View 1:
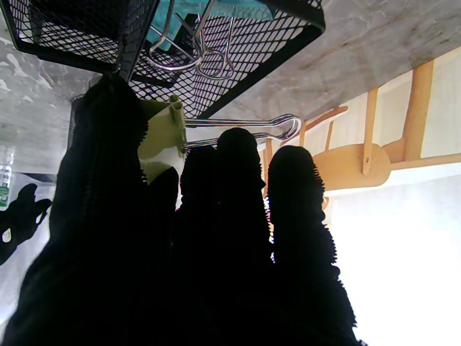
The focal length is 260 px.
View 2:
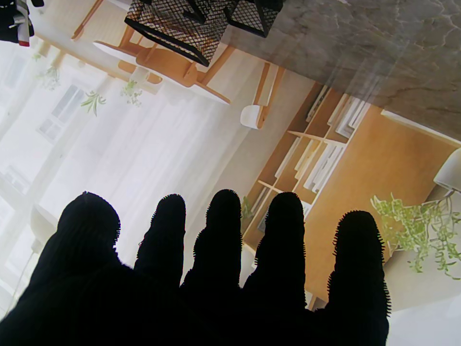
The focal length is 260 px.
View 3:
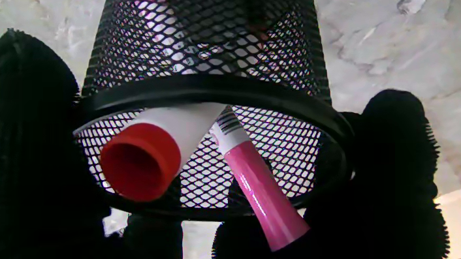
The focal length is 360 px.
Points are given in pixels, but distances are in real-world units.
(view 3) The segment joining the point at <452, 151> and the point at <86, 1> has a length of 31.3cm.
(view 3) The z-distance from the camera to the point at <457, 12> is 17.7cm.
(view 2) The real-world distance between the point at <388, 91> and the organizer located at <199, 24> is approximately 29.4cm.
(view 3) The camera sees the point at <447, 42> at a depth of 19.6cm.
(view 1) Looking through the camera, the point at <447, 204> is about 23.1cm away.
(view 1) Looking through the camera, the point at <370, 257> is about 27.0cm away.
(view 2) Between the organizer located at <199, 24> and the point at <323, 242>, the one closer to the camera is the organizer located at <199, 24>.
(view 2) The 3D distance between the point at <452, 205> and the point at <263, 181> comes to 31.7cm.
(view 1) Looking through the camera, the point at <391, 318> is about 23.7cm away.
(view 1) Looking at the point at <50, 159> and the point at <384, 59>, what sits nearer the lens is the point at <384, 59>.
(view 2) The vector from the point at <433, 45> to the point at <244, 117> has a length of 32.2cm.
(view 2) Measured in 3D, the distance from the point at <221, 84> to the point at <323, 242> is 36.8cm.
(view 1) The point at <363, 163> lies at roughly 30.9cm from the camera.
